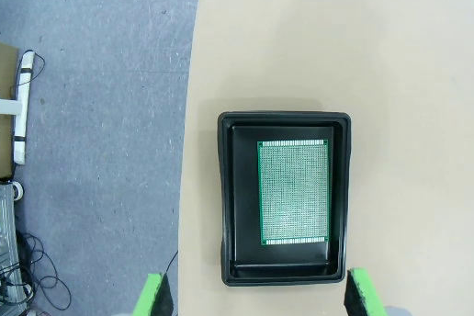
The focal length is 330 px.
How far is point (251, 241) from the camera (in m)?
0.378
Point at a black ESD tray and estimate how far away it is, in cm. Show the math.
Location: (251, 263)
Endpoints: (283, 112), (287, 284)
Size in pixels = √((287 - 283)² + (284 - 112)²) = 172 px
True size ≈ 18.7 cm
Depth = focal length · true size / size in pixels = 330 · 18.7 / 172 = 35.9 cm
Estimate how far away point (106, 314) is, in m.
1.312
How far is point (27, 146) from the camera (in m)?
1.197
